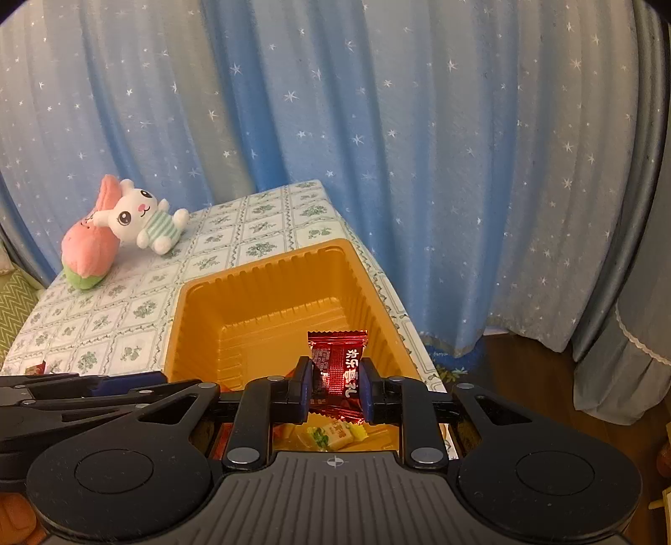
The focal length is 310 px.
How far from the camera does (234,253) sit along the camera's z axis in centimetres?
52.4

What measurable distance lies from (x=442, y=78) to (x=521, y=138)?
30.1 centimetres

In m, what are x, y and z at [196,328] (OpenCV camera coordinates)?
(-0.158, 0.044, 0.338)

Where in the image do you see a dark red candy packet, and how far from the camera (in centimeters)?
(338, 365), 14.2 centimeters

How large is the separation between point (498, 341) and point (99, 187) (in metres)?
1.609

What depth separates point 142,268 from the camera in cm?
55.5

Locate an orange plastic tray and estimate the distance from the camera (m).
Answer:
(260,268), 0.370 m

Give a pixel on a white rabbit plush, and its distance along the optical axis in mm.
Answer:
(143,218), 528 mm

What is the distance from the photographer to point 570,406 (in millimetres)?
883

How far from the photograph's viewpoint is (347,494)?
4.7 cm

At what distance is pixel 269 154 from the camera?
754mm

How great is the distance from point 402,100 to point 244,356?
2.132 feet

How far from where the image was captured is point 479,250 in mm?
815

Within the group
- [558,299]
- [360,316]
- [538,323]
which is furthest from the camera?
[538,323]

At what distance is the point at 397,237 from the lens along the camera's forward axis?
0.895 meters

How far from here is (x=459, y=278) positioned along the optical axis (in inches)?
35.60

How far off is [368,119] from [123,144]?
75.6 cm

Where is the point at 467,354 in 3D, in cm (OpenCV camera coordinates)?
(53.0, 25.2, 116.0)

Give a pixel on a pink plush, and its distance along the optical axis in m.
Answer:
(88,247), 0.474 m

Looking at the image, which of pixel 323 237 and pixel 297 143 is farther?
pixel 297 143

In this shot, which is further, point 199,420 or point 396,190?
point 396,190
